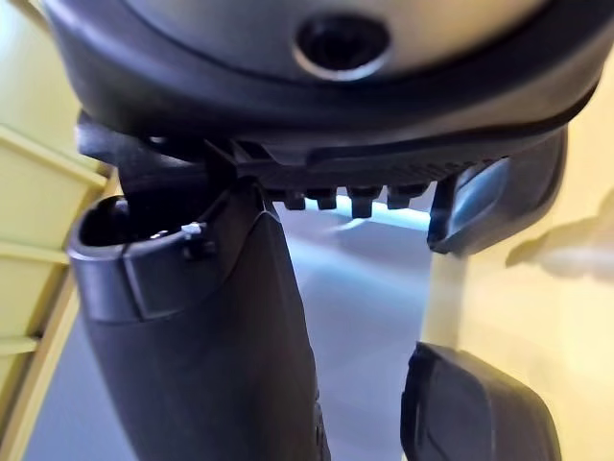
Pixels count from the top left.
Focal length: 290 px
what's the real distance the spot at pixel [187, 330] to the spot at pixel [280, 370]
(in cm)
2.8 cm

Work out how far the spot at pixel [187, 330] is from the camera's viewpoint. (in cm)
5.2 cm

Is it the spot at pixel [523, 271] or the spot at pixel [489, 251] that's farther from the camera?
The spot at pixel [489, 251]

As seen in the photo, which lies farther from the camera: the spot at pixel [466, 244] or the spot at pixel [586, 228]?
The spot at pixel [466, 244]

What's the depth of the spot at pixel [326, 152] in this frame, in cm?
6.3 cm

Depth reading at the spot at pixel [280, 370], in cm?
7.1 cm

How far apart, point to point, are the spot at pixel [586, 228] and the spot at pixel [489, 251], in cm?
11.1 cm

